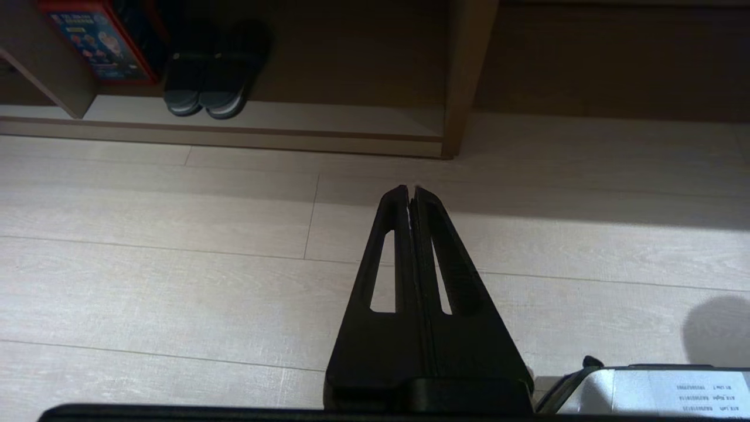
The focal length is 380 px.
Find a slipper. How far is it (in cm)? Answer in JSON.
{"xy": [241, 57], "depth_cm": 84.2}
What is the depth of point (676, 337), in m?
0.66
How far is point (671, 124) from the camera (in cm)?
84.9
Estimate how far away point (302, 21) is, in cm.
93.3
